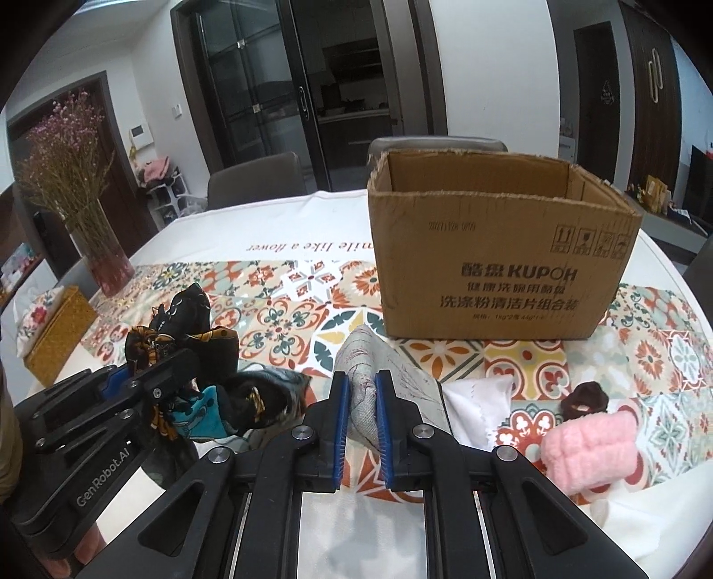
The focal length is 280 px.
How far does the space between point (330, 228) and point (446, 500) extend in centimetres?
48.4

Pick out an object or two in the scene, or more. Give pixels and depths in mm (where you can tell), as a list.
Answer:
- box (499, 250): 178 mm
- pouch (405, 385)

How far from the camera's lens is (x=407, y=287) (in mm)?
222

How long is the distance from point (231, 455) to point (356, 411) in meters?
0.058

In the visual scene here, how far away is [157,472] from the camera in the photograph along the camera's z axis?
10.1 cm

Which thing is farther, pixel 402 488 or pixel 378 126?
pixel 378 126

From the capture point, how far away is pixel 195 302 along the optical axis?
0.149 m

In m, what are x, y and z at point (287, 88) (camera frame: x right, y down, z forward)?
(-0.425, -1.263, 1.176)

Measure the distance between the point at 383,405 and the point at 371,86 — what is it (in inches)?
151.29

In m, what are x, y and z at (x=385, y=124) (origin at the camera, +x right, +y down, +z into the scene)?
(0.293, -2.156, 2.711)

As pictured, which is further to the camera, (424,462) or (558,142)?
(558,142)

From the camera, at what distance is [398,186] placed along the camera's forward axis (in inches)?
11.72

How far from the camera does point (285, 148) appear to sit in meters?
1.486

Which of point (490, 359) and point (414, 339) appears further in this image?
point (414, 339)

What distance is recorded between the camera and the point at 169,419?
0.119 meters

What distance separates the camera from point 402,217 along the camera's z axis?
17.9 cm

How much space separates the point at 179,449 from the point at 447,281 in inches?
8.80

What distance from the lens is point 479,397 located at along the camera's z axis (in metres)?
0.189
